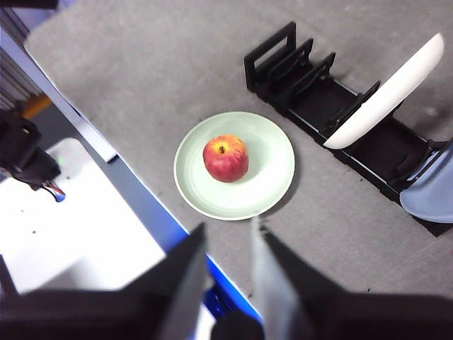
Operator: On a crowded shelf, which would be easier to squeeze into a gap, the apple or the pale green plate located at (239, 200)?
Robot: the apple
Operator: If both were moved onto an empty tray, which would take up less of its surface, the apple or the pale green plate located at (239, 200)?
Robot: the apple
